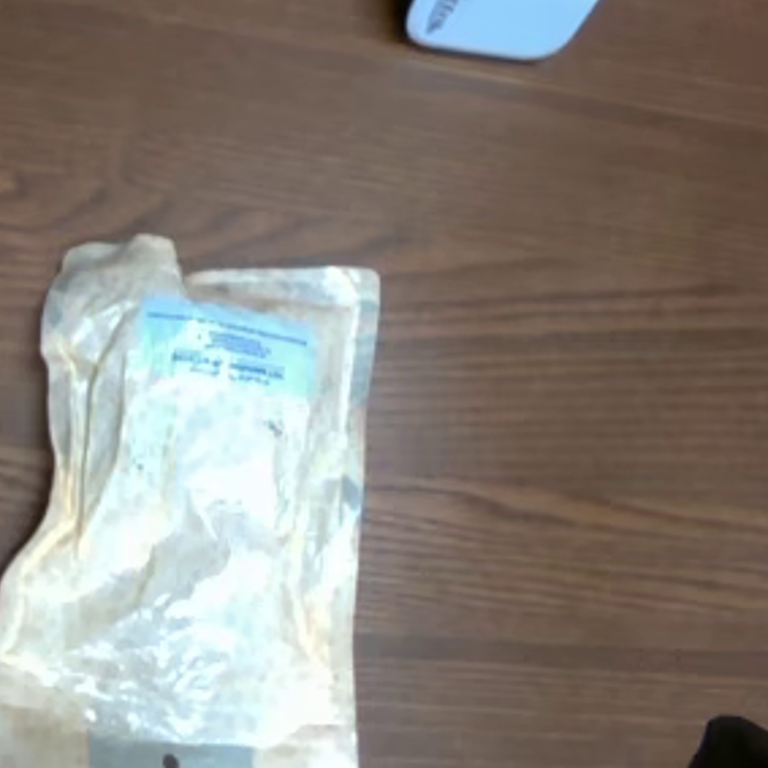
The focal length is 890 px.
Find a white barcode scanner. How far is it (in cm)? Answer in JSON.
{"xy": [500, 4], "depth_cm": 41.6}
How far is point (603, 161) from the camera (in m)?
0.46
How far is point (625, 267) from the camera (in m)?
0.46
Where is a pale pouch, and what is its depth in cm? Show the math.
Location: (164, 679)
Opposite edges: (48, 508), (360, 526)
Apparent size = √((360 - 48)² + (526 - 508)²) = 313 px
Physical size ≈ 13.1 cm
Distance from the camera = focal length · physical size / apparent size = 890 · 13.1 / 313 = 37.2 cm
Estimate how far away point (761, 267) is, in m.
0.48
